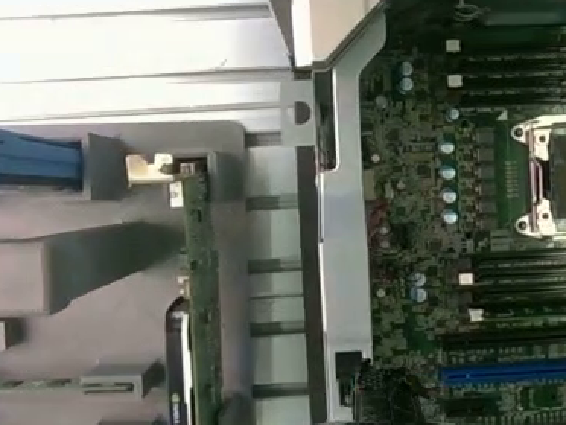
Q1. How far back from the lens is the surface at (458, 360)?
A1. Around 14.0 inches

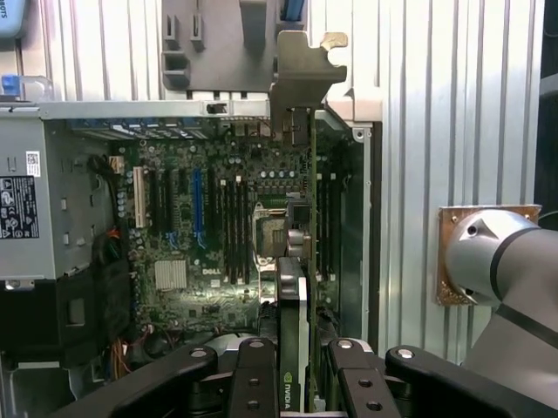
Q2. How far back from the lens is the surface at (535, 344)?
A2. Around 14.3 inches

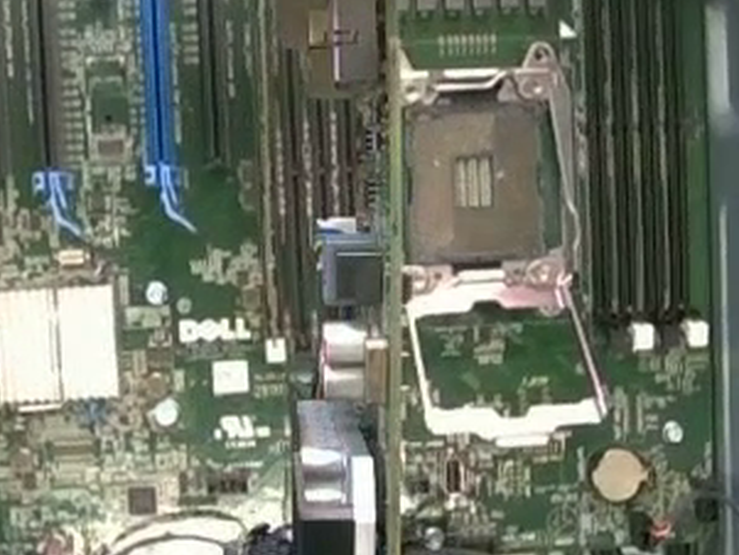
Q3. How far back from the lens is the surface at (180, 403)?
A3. Around 14.2 inches

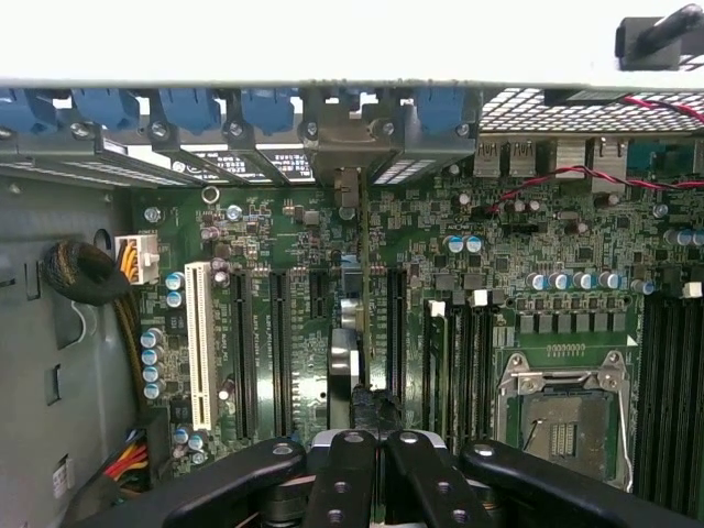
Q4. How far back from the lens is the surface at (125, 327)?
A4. Around 8.6 inches

